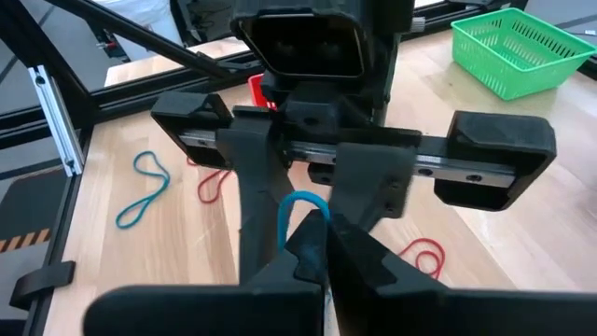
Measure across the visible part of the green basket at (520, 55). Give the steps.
Real span ~ 16.8 cm
Edge pixels: (451, 24), (563, 80)
Span in the image = sqrt((563 - 451)**2 + (80 - 24)**2) = 125 px
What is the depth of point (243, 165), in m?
0.14
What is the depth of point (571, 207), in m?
0.30
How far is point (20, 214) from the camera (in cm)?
37.6
